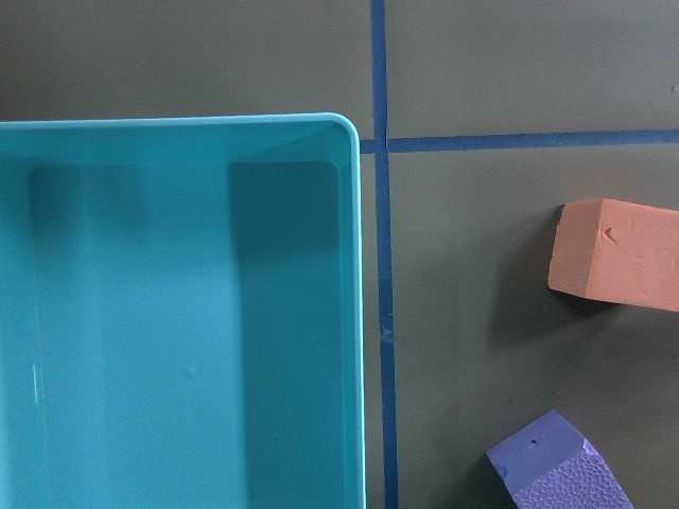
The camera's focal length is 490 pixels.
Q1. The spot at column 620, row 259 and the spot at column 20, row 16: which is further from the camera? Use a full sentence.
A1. Comparing the spot at column 620, row 259 with the spot at column 20, row 16, the object at greater depth is the spot at column 20, row 16.

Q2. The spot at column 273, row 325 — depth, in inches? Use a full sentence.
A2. The distance from the camera to the spot at column 273, row 325 comes out to 14.0 inches.

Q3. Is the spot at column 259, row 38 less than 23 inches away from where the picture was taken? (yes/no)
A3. Yes.

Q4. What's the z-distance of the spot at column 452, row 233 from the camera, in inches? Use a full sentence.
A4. The distance between the lens and the spot at column 452, row 233 is 13.9 inches.

